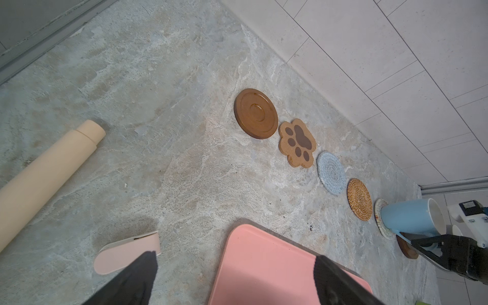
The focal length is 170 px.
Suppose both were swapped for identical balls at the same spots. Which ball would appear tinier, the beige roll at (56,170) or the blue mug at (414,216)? the blue mug
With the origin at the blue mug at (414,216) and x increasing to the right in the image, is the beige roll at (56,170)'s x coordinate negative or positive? negative
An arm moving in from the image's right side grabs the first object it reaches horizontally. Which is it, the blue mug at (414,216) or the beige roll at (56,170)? the blue mug
